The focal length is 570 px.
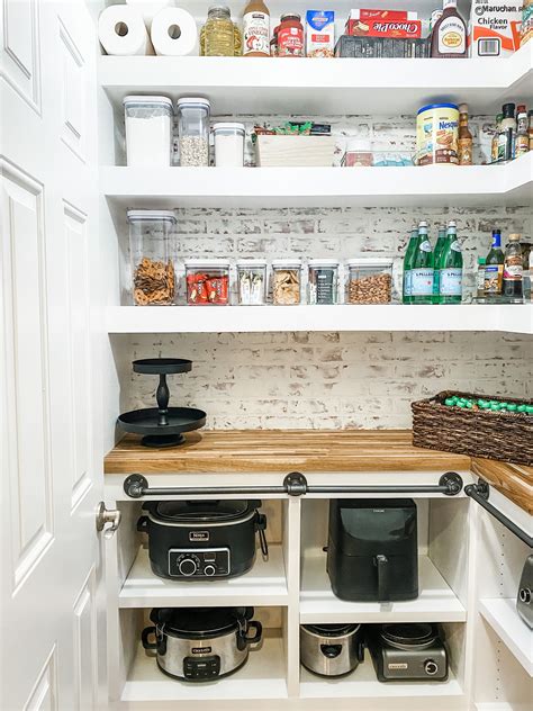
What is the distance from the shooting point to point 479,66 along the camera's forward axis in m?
1.92

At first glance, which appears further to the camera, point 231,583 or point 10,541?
point 231,583

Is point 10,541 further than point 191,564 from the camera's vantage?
No

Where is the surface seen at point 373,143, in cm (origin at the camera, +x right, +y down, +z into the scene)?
(42, -83, 221)

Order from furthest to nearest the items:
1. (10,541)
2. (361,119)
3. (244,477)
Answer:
(361,119), (244,477), (10,541)

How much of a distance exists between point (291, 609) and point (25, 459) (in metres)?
1.22

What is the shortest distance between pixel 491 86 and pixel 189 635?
6.96 ft

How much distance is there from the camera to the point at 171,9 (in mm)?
1875

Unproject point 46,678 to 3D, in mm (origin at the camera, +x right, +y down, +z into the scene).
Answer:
(-409, 601, 1052)

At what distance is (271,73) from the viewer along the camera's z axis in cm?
191

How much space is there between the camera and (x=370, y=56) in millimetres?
1981

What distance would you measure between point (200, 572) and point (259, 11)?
1902 mm

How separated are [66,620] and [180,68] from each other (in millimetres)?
1680

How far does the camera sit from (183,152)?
1.99m

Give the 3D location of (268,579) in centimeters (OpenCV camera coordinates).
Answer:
(1, 77, 194)

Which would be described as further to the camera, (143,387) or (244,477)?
(143,387)

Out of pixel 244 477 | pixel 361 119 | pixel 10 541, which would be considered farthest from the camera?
pixel 361 119

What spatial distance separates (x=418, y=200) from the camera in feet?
6.82

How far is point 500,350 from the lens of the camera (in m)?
2.27

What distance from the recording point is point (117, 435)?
2039 millimetres

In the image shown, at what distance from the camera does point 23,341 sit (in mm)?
952

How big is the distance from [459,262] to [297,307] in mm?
621

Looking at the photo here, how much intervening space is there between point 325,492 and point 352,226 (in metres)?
1.04
